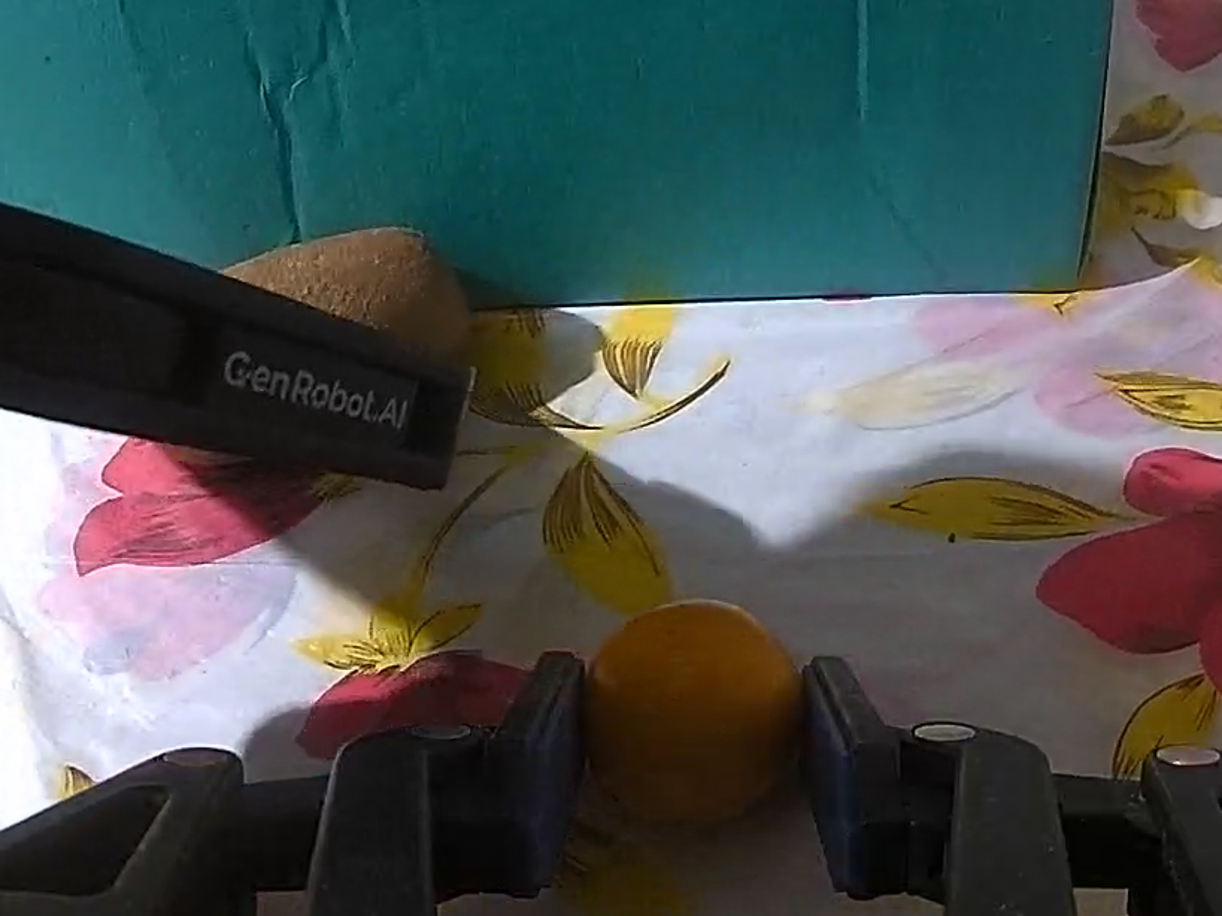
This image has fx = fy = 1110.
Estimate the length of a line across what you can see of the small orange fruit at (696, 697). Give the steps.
Physical size ≈ 2.8 cm
Endpoints: (696, 601), (696, 828)
Size in pixels = 828 - 601 = 227 px
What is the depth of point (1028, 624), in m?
0.174
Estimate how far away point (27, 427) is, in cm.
23.2
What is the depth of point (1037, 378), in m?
0.221
